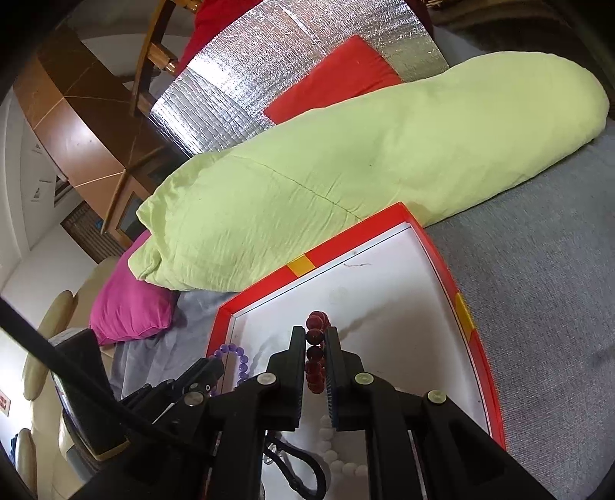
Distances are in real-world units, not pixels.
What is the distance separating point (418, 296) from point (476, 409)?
3.67 inches

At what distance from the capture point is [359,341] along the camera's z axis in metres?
0.172

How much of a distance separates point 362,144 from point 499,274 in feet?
0.545

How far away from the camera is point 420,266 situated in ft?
0.579

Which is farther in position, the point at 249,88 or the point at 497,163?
the point at 249,88

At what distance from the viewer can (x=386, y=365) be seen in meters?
0.145

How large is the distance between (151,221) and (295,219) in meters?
0.294

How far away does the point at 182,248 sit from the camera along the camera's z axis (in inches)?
11.85

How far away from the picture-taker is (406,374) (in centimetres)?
13.2

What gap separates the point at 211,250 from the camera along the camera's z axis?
0.952 feet

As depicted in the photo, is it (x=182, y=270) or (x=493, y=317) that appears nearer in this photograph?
(x=493, y=317)

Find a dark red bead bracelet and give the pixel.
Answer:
(315, 357)

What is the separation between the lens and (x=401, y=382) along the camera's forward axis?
0.131 metres

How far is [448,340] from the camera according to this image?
0.127 meters

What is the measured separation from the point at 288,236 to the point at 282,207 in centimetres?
3.4

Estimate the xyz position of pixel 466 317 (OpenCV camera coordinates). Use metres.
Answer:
(0.083, 0.025, 0.106)

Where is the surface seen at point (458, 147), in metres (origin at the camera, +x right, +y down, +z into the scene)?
(0.128, -0.108, 0.156)

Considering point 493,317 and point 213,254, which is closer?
point 493,317
